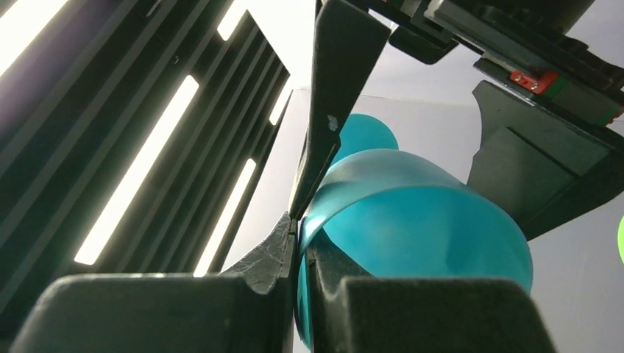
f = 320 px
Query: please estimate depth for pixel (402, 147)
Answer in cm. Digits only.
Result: 71.4
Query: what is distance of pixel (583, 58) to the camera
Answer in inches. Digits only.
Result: 4.0
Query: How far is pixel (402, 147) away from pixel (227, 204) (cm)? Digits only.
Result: 243.8
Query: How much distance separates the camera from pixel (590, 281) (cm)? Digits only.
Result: 51.5
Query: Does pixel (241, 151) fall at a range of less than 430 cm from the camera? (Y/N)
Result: Y
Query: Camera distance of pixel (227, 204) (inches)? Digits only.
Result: 115.9
